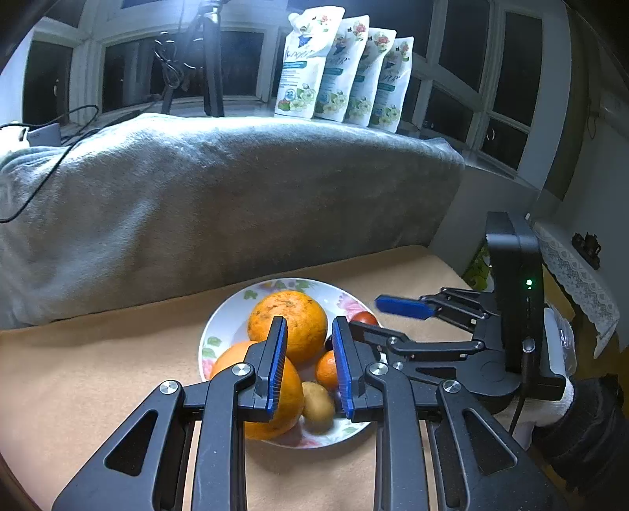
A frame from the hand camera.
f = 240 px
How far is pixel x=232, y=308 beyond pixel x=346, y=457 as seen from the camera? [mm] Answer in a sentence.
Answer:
I'd say 80 millimeters.
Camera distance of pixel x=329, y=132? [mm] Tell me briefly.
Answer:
About 218 millimeters.
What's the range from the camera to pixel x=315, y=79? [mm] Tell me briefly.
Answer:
Roughly 307 millimeters from the viewpoint.
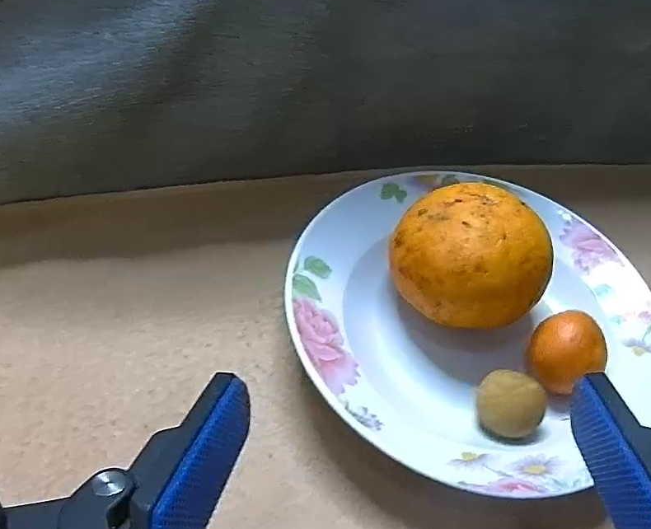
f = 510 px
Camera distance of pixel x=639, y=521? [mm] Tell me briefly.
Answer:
About 65 millimeters.
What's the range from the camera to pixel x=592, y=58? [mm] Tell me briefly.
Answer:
Roughly 254 millimeters from the viewpoint.
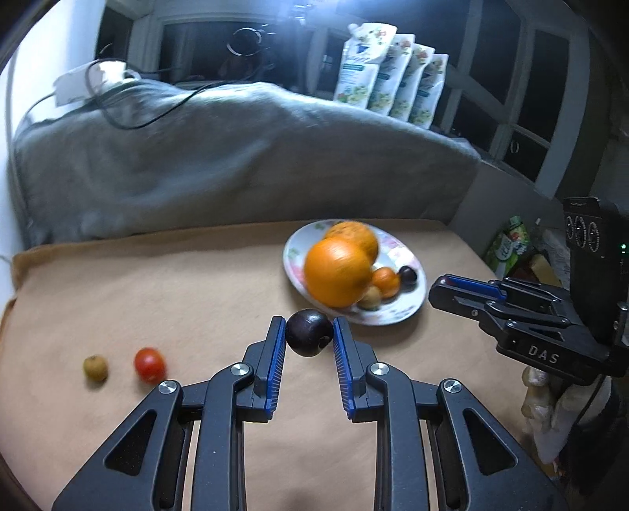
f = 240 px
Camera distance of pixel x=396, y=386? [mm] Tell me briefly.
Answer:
About 67 millimeters.
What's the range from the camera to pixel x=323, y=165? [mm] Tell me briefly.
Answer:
Roughly 299 millimeters from the viewpoint.
